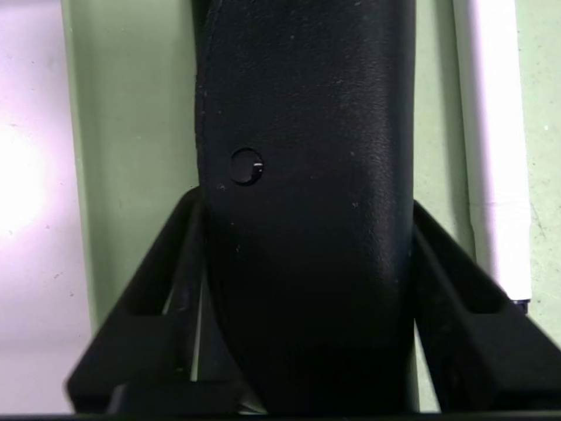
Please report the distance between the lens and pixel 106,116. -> 13.7cm.
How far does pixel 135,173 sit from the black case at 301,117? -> 7.5cm.
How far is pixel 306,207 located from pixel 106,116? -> 9.1cm.
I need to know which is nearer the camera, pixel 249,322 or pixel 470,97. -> Pixel 249,322.
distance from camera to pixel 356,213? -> 8.9cm.
